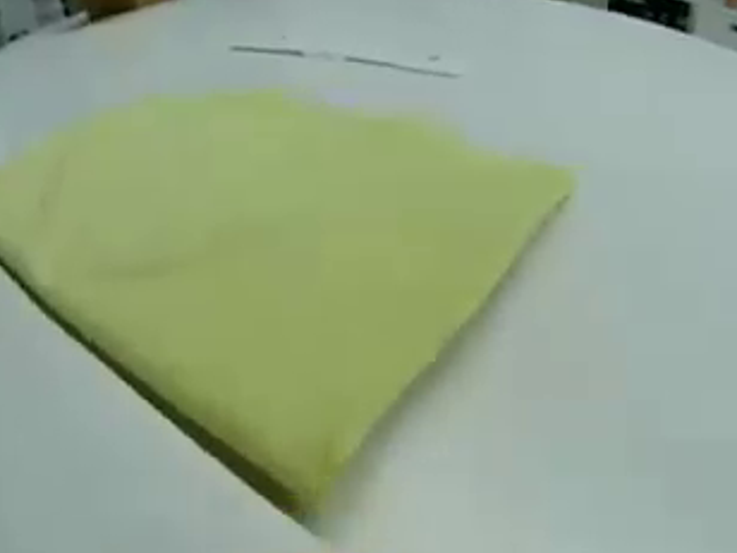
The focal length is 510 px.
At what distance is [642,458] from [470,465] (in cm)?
5.3

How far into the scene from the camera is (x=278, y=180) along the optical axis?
0.255 metres

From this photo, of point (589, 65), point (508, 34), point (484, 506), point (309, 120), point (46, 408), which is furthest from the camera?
point (508, 34)

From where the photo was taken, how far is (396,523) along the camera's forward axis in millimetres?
118

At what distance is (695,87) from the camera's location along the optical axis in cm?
42.4

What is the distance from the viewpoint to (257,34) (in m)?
0.592

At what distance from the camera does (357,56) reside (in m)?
0.465

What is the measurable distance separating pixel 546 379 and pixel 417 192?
118 millimetres

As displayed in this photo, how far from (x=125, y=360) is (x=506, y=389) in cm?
13.0

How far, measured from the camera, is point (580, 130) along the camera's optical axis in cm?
31.0

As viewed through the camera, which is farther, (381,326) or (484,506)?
(381,326)

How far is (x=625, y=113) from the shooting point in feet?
1.125

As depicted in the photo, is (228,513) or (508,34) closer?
(228,513)

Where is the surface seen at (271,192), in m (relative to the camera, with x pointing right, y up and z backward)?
(-0.047, 0.042, -0.246)

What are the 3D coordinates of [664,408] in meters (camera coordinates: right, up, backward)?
(0.097, -0.040, -0.140)

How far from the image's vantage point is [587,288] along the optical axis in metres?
0.186

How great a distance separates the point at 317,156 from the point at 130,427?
0.181 meters

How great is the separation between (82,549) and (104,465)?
28 millimetres

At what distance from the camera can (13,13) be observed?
3.703 meters

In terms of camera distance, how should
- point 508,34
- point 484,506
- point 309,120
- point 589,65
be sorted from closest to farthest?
point 484,506 → point 309,120 → point 589,65 → point 508,34

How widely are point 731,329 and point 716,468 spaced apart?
0.071 m

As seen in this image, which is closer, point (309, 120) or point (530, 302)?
point (530, 302)

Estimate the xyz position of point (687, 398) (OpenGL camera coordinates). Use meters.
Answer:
(0.108, -0.038, -0.142)
